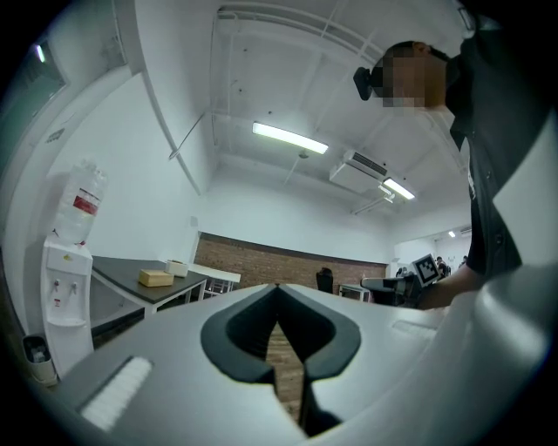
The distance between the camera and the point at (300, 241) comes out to 9.1 ft.
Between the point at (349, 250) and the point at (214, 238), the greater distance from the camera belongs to the point at (349, 250).
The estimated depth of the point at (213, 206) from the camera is 8.2 ft.
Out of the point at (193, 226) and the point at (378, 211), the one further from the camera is the point at (378, 211).
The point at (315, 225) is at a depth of 9.6 ft.
